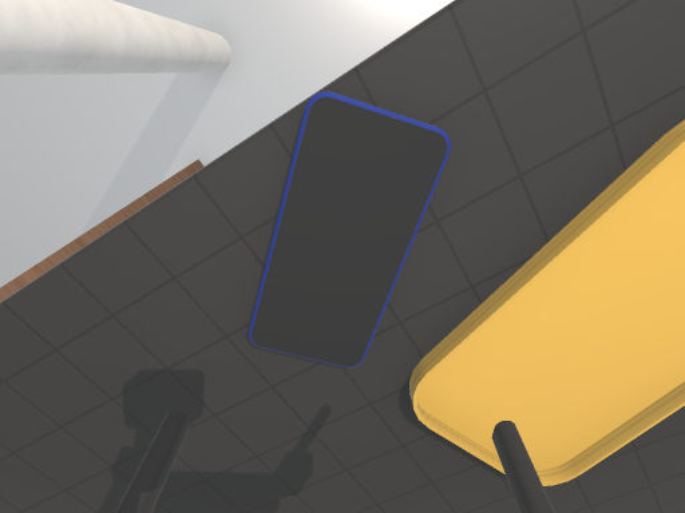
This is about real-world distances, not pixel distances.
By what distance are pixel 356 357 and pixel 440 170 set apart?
11.8 centimetres

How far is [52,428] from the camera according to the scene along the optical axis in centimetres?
26.9

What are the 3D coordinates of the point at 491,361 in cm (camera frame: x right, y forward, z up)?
(9.2, 24.7, -6.5)

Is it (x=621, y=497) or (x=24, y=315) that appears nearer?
(x=24, y=315)

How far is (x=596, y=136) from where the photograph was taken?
194 millimetres

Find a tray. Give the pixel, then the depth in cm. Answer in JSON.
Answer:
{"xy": [575, 333], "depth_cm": 24.0}

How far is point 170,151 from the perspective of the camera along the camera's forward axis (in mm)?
1108

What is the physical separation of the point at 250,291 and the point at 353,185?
86 millimetres

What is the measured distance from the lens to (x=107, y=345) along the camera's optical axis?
0.241m

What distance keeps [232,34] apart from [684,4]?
1.021m

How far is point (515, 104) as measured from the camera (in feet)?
0.614

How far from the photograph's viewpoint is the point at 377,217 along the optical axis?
7.90 inches

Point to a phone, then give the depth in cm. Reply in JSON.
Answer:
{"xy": [344, 227], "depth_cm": 20.3}

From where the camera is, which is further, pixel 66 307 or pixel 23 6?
pixel 23 6

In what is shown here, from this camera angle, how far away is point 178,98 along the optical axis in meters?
1.050

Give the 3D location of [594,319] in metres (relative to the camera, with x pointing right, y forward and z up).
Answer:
(0.149, 0.236, -0.037)

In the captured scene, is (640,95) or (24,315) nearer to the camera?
(640,95)

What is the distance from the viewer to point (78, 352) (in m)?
0.243

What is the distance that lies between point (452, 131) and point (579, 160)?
0.067 meters
